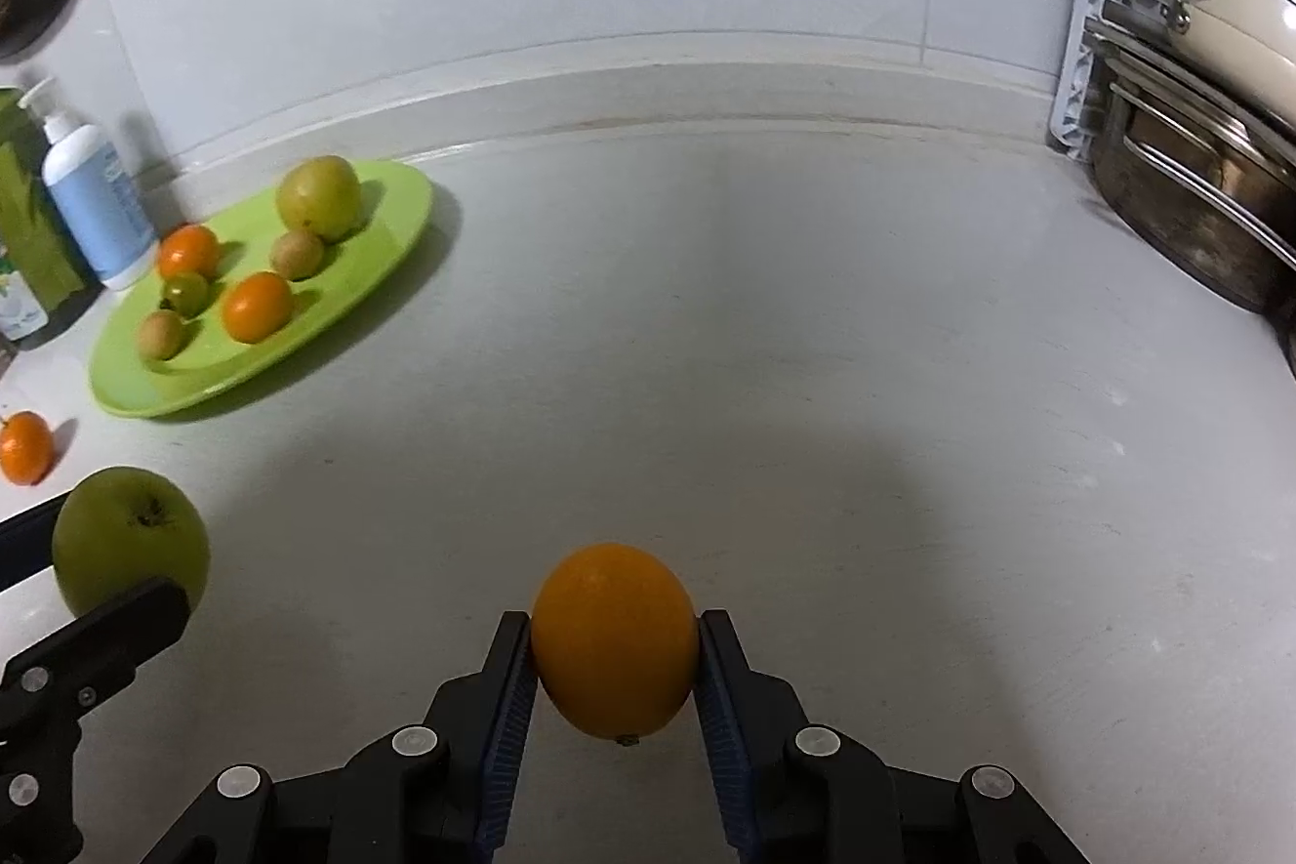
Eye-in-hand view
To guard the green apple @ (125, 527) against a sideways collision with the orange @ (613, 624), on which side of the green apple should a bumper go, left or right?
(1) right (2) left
1
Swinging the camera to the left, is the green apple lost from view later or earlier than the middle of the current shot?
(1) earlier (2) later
2
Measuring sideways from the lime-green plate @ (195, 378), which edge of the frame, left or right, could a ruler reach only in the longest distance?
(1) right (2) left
1
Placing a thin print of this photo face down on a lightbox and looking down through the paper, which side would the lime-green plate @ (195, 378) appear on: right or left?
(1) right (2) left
1
